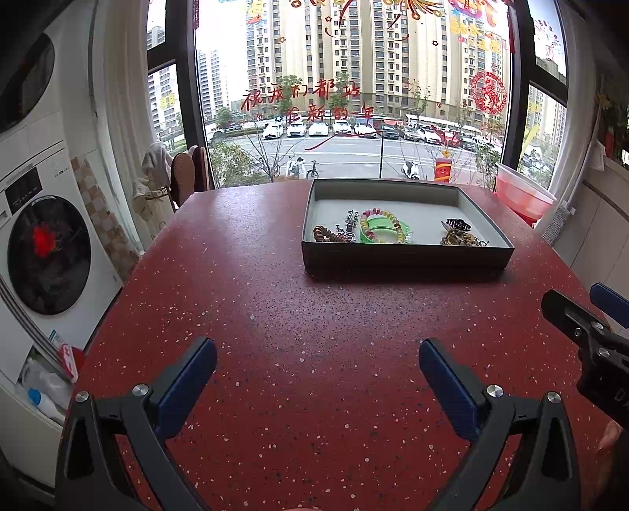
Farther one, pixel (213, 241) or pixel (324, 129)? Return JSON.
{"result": "pixel (324, 129)"}
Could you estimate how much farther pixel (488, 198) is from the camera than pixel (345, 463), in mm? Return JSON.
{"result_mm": 340}
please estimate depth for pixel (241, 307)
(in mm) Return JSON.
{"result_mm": 246}
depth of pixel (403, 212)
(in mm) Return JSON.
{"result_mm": 390}
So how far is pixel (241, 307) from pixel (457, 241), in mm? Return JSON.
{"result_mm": 301}
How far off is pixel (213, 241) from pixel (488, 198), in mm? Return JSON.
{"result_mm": 608}
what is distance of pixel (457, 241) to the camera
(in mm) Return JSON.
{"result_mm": 309}
